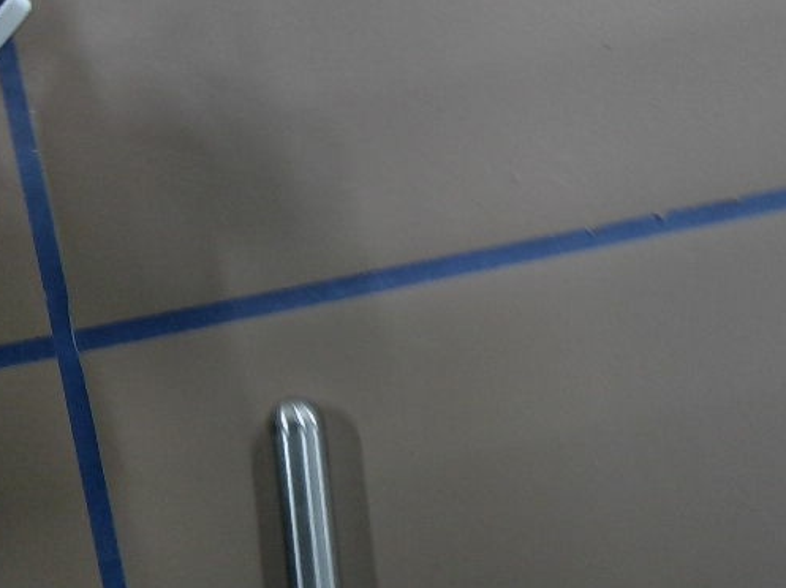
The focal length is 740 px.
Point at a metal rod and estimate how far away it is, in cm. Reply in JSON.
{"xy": [298, 424], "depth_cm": 30.0}
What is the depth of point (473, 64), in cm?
32.2
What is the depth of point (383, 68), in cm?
32.0
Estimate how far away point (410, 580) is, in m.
0.319
